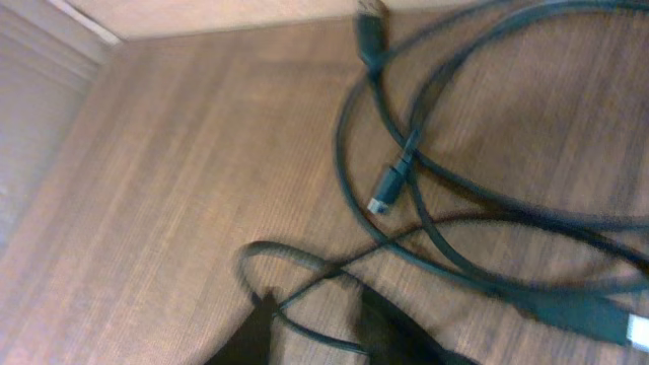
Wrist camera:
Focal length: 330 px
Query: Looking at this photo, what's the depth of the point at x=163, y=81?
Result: In this image, the depth of the point at x=163, y=81 is roughly 30.3 cm.
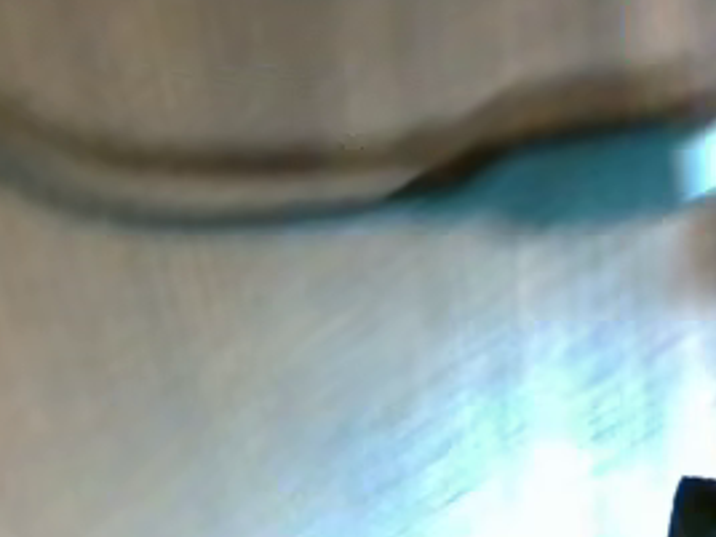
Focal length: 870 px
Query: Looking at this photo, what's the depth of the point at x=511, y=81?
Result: In this image, the depth of the point at x=511, y=81 is roughly 10.6 cm.
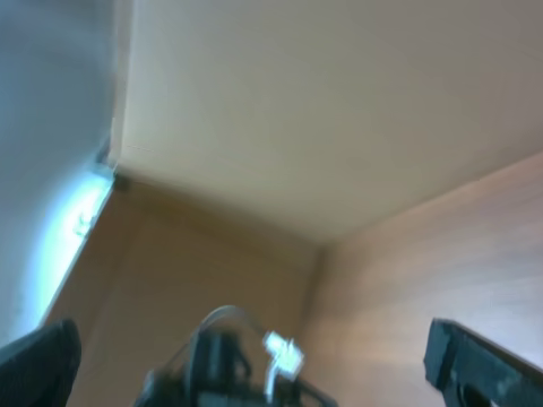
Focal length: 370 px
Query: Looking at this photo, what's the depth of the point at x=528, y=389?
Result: In this image, the depth of the point at x=528, y=389 is roughly 6.4 cm.
